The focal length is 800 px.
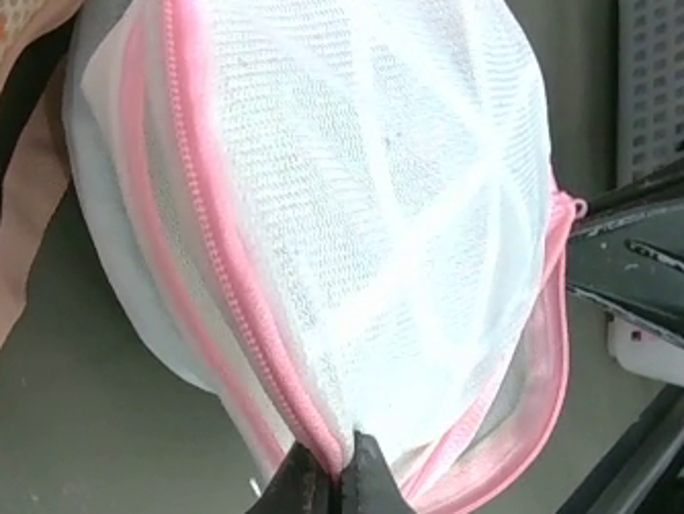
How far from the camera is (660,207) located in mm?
253

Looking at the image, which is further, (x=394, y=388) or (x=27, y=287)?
(x=27, y=287)

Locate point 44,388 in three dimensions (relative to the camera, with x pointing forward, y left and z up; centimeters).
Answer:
(22.1, 8.4, -3.7)

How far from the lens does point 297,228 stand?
0.454 feet

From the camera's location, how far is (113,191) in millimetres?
189

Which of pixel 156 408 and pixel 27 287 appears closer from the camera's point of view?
pixel 27 287

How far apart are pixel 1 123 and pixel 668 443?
1.512 feet

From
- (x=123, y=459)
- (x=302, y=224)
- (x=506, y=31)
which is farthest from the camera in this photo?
(x=123, y=459)

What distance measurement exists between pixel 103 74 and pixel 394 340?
9.1cm

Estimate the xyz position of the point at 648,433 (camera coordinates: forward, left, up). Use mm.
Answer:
(520, -202, -116)

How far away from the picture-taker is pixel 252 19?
5.59 inches

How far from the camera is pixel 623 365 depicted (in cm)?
47.1

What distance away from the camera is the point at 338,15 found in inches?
6.45

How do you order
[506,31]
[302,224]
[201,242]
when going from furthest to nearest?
[506,31], [302,224], [201,242]

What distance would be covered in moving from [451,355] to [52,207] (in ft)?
0.402

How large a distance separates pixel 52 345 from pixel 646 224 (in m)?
0.184

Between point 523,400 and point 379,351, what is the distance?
7.5 centimetres

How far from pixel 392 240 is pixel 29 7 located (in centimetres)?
9.5

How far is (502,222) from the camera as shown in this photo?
0.201m

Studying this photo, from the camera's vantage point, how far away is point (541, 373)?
221 mm

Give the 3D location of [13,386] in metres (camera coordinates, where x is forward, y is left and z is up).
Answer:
(0.214, 0.090, -0.035)

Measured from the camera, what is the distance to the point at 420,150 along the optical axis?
178mm
